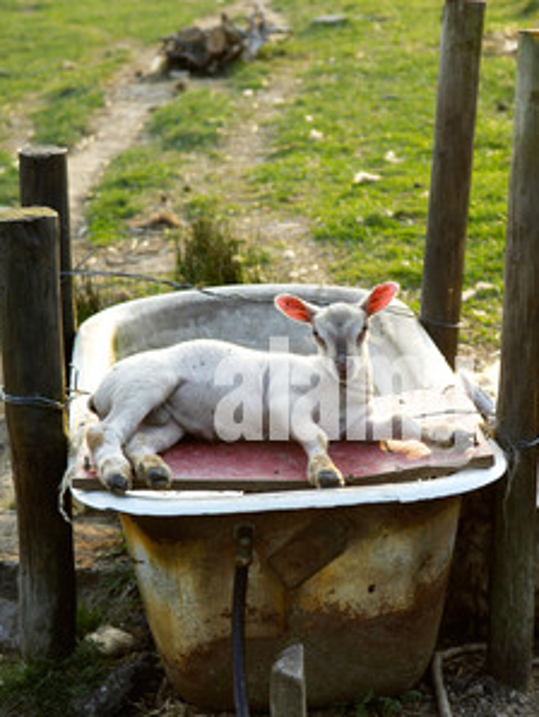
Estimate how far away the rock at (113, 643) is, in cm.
487.1
